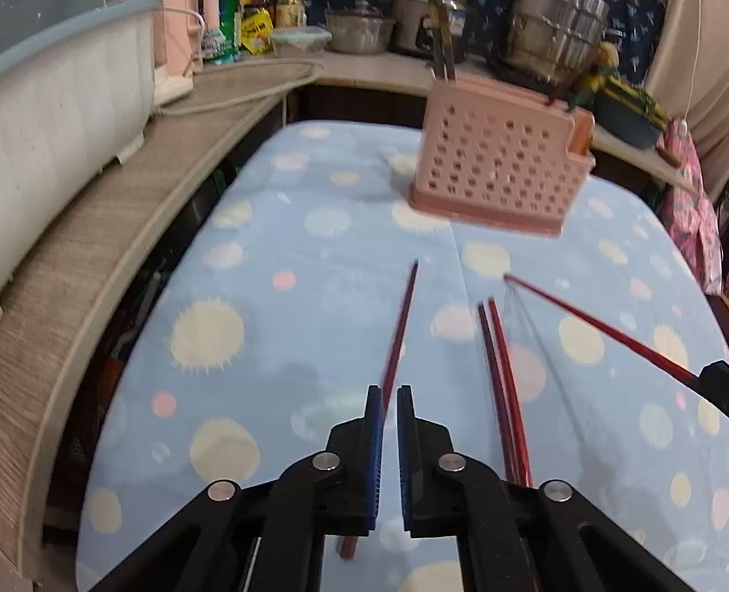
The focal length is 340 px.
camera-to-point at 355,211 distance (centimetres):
34.7
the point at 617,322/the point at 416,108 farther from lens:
point at 416,108
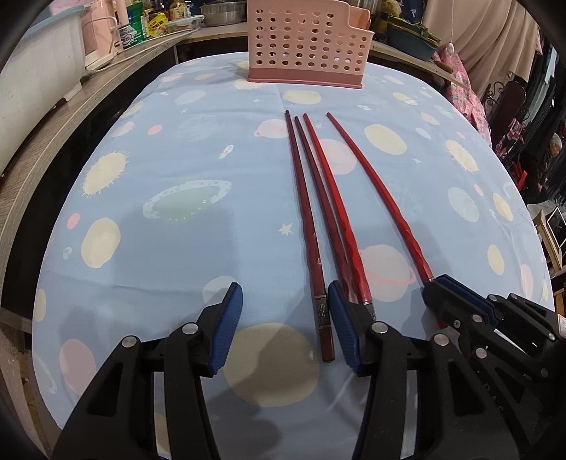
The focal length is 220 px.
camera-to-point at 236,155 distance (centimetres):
18.3
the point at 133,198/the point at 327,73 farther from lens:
point at 327,73
